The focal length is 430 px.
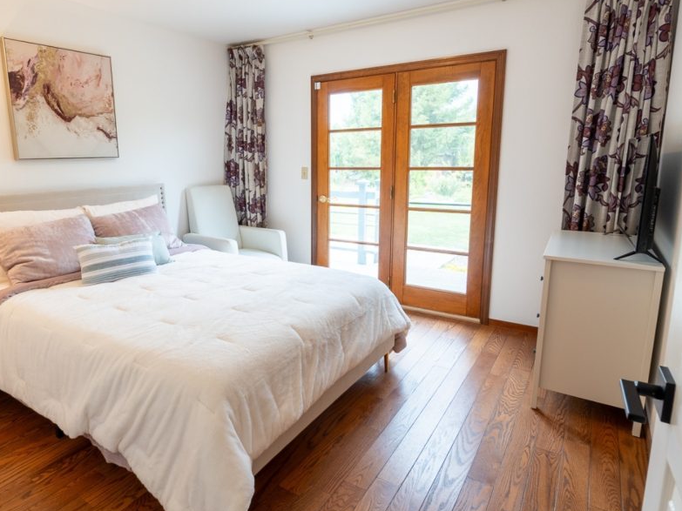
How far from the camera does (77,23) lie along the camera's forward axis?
2.83 meters

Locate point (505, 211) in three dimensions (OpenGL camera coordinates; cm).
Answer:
(122, 34, -350)

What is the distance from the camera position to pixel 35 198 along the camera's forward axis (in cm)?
267

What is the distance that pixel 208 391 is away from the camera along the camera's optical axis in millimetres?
1417

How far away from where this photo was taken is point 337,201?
4.10 meters

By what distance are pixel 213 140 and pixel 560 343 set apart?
3.40 metres

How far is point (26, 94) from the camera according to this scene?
102 inches

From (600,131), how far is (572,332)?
1411mm

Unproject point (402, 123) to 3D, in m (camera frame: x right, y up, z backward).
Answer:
(0.49, 1.11, -3.66)

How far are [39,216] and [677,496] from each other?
122 inches

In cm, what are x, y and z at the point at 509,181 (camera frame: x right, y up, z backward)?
(123, 57, -345)

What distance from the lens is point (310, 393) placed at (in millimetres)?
1877

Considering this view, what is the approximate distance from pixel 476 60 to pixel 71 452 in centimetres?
359

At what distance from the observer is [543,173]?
334cm

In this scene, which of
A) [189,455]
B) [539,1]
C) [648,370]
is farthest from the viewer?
[539,1]

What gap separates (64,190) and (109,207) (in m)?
0.34

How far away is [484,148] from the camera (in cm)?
346

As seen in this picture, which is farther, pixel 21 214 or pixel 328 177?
pixel 328 177

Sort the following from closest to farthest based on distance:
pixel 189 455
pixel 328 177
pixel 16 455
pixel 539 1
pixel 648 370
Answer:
pixel 189 455 < pixel 16 455 < pixel 648 370 < pixel 539 1 < pixel 328 177

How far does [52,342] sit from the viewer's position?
5.75 feet

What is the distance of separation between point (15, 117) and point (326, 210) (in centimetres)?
261

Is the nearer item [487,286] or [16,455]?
[16,455]

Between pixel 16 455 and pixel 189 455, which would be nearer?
pixel 189 455
